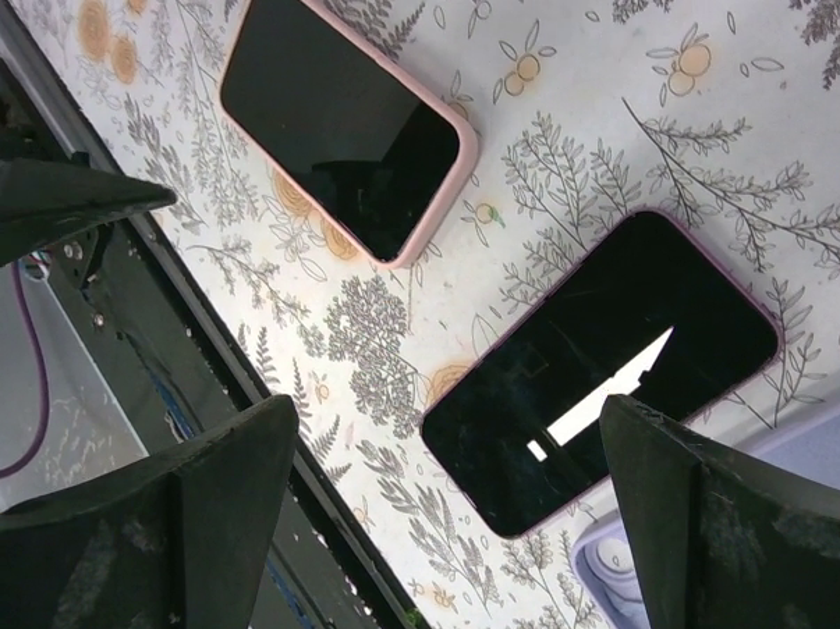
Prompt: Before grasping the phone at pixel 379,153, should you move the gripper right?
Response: no

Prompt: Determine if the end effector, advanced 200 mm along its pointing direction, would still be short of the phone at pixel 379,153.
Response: no

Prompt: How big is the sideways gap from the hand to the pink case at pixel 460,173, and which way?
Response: From here, 6 mm to the right.

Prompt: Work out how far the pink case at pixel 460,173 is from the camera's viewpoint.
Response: 229 mm or so.

